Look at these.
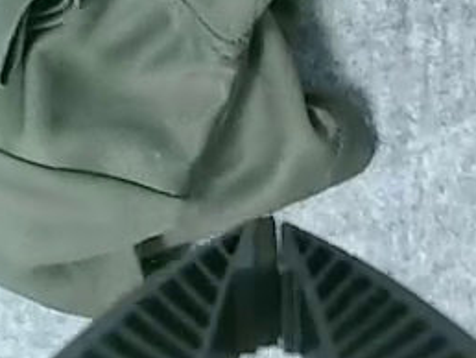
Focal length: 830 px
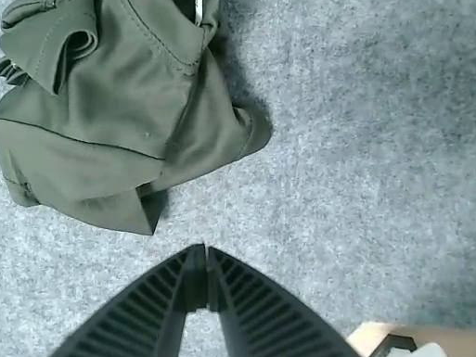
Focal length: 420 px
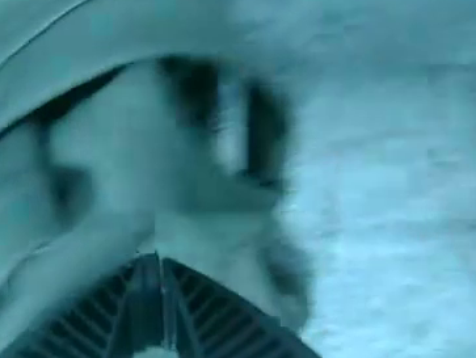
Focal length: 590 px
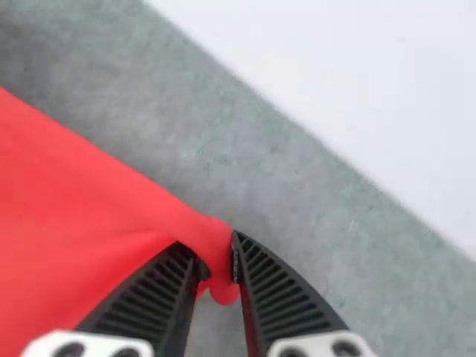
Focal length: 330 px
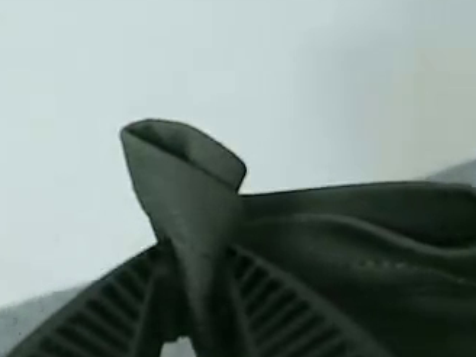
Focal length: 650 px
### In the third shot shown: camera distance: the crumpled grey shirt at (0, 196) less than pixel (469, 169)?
yes

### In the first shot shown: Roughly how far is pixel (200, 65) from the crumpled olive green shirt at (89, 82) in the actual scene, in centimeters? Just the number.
3.2

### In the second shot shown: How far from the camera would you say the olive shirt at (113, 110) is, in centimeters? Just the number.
20.6

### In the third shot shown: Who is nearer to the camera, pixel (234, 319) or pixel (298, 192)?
pixel (234, 319)

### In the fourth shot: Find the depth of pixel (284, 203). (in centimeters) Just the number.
31.9

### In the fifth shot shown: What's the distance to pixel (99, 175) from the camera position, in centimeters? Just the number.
39.3

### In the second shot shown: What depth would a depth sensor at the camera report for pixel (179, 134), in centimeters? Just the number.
22.0

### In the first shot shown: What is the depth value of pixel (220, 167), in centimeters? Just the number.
26.1

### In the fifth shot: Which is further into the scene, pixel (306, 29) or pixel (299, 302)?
pixel (306, 29)

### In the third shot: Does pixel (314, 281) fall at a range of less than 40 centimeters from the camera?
yes

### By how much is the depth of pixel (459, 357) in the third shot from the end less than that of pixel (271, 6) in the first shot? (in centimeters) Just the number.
6.7

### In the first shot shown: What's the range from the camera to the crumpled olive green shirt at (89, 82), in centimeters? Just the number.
24.0

